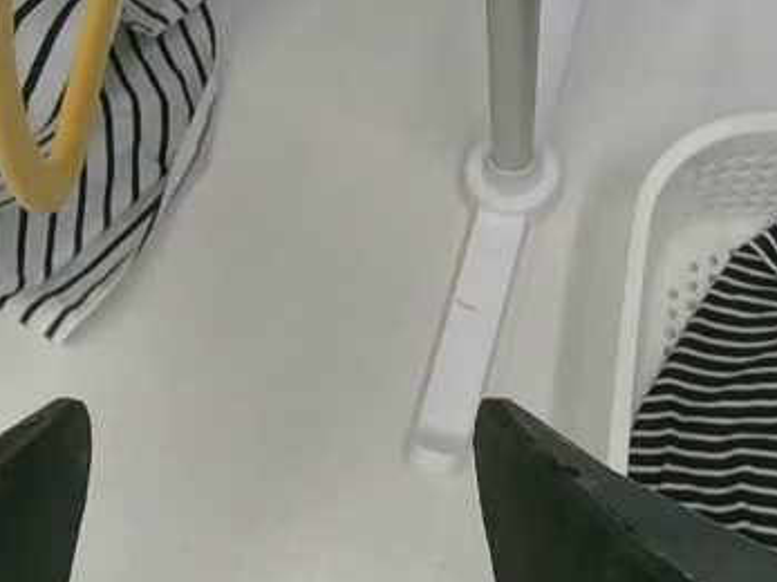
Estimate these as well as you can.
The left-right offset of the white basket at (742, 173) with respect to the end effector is 24.5 cm right.
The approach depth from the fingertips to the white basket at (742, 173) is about 27.5 cm.
